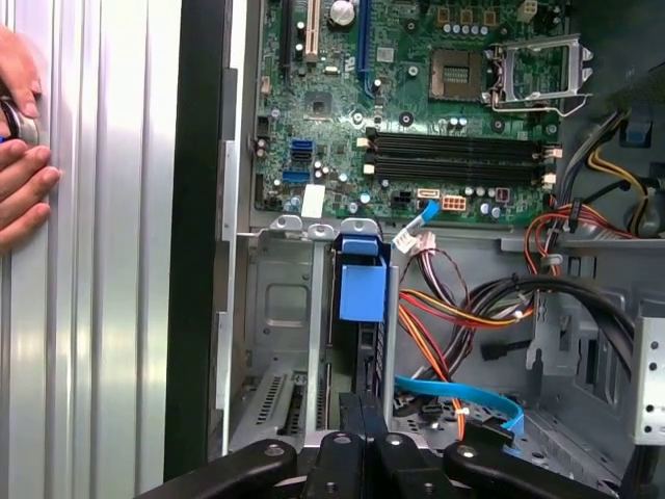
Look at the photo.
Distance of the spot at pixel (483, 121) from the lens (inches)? 13.1
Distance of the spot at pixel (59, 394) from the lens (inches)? 14.0
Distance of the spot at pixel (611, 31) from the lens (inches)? 11.3
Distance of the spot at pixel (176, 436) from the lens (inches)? 7.1
